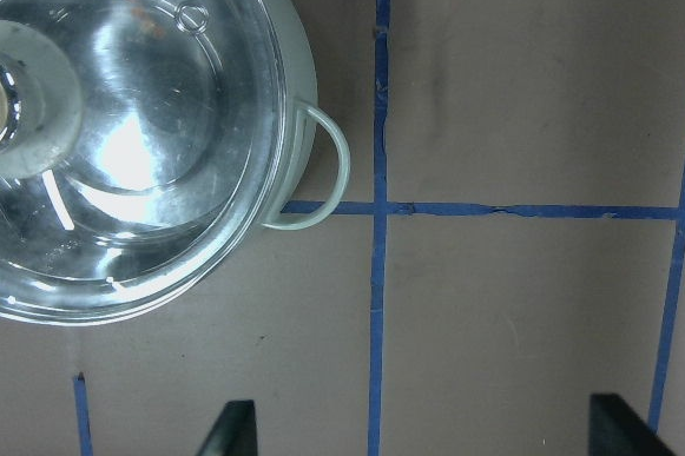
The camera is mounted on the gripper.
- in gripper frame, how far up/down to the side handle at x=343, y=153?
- 2.9 in up
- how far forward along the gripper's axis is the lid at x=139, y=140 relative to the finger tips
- roughly 8.7 in
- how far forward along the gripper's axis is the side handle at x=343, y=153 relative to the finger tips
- roughly 5.5 in
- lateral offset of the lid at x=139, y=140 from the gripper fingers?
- 6.9 in left
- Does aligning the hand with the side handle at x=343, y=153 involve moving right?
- no
